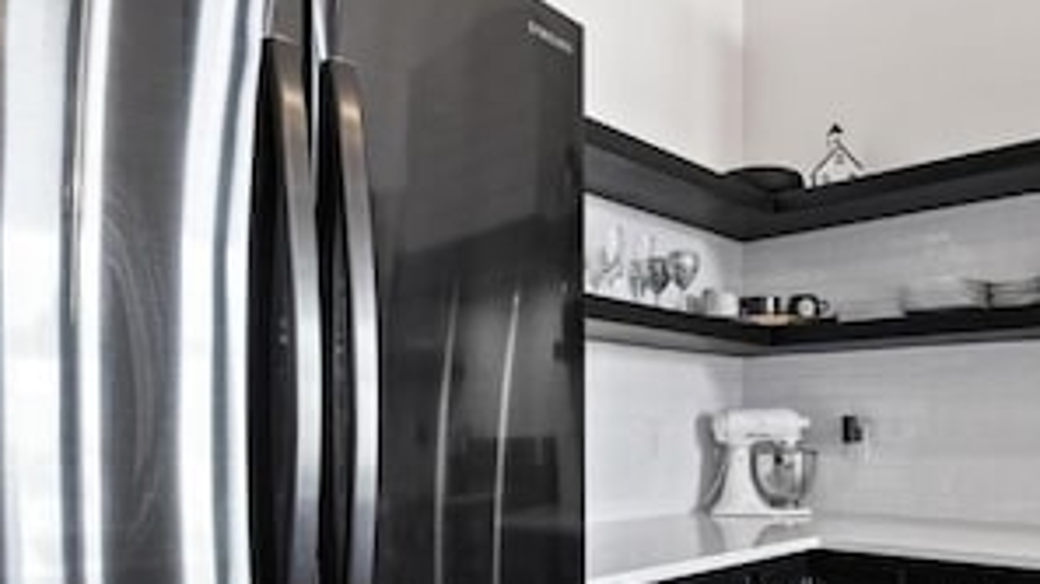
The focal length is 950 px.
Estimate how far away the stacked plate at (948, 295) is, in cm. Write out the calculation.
Edge pixels: (900, 296), (985, 290)
Actual span ~ 24.4 cm
Span in pixels = sqrt((985 - 900)**2 + (296 - 290)**2) = 85 px
Depth = focal length * actual span / span in pixels = 950 * 24.4 / 85 = 272.7 cm
